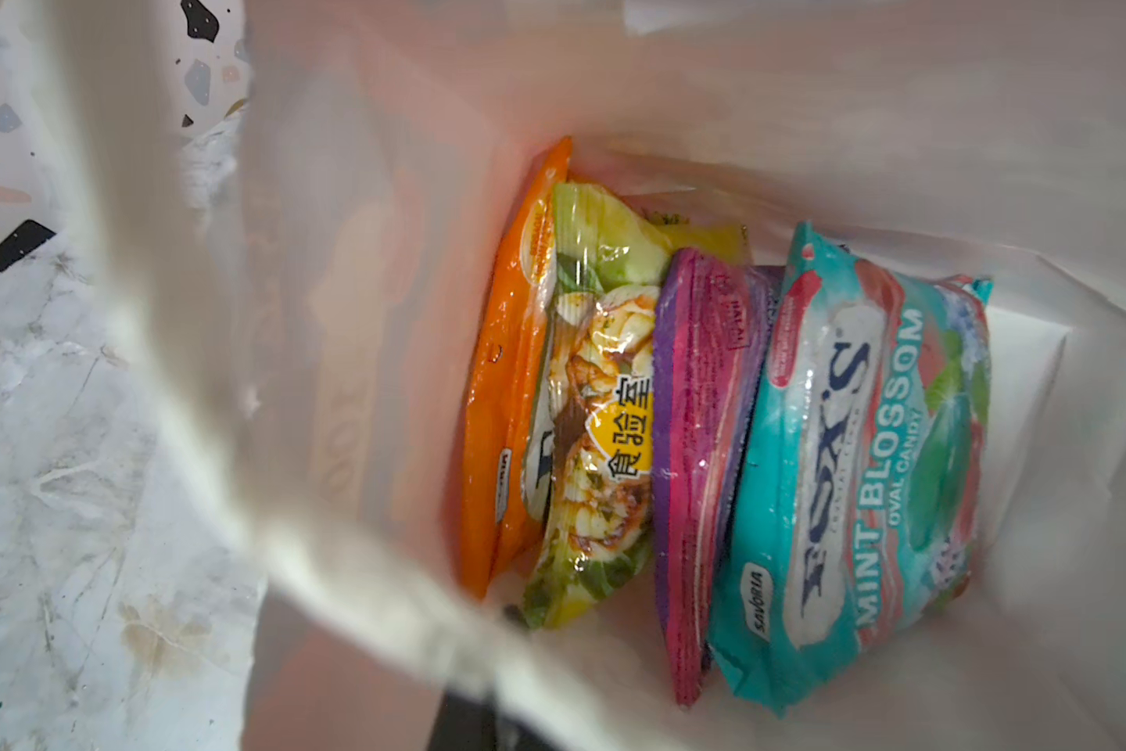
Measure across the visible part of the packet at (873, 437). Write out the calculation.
Actual size ≈ 11.7 cm
Opposite edges: (818, 686), (909, 278)
Size in the image = √((909 - 818)² + (686 - 278)²) = 418 px
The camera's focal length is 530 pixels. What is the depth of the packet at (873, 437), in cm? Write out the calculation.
Depth = focal length × actual size / size in the image = 530 × 11.7 / 418 = 14.8 cm
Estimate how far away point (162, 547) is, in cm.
29.5
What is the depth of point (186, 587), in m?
0.281
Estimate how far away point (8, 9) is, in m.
0.429
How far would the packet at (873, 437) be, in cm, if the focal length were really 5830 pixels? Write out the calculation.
Depth = focal length × actual size / size in the image = 5830 × 11.7 / 418 = 163.2 cm
